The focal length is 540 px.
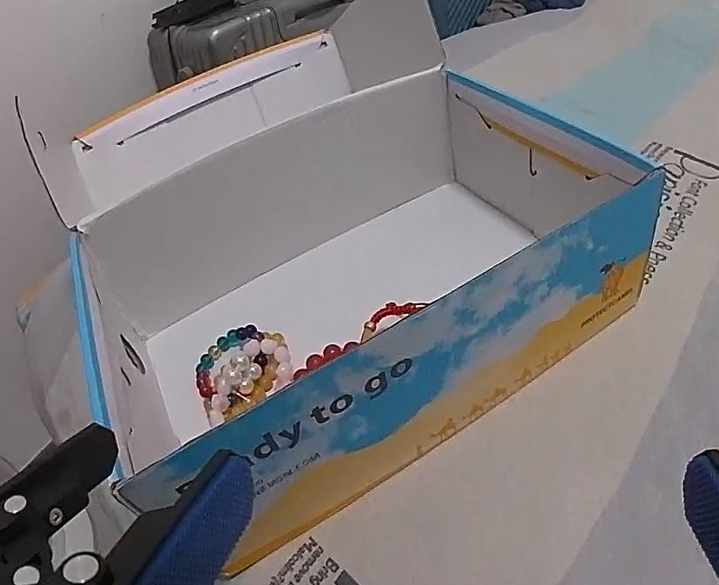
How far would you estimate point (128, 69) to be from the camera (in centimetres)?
86.3

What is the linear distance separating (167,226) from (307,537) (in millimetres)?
249

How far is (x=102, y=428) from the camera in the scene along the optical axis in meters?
0.156

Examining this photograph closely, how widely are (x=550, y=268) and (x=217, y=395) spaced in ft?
0.773

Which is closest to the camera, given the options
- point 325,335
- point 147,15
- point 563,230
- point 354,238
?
point 563,230

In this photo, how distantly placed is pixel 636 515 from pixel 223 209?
1.184 feet

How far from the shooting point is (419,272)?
42.6 cm

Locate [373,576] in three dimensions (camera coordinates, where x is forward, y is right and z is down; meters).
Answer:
(0.260, 0.002, 0.152)

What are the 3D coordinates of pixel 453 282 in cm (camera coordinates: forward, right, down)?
(40.9, 7.3, -0.8)

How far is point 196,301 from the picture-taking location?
0.443 m

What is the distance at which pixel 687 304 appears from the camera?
0.356 meters

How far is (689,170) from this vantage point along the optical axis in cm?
50.0

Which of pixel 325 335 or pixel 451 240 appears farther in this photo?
pixel 451 240

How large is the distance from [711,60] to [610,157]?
2.211 ft

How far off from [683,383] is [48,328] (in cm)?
58.5

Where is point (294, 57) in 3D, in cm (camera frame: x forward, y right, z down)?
(61.7, -9.0, -28.7)

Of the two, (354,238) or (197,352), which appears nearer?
(197,352)

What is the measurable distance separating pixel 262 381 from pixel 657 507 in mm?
267

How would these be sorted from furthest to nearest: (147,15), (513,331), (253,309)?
1. (147,15)
2. (253,309)
3. (513,331)

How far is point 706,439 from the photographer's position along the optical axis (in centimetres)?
27.2

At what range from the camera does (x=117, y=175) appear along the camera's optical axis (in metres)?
0.565

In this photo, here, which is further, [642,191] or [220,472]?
[642,191]

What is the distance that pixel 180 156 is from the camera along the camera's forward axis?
58.8cm
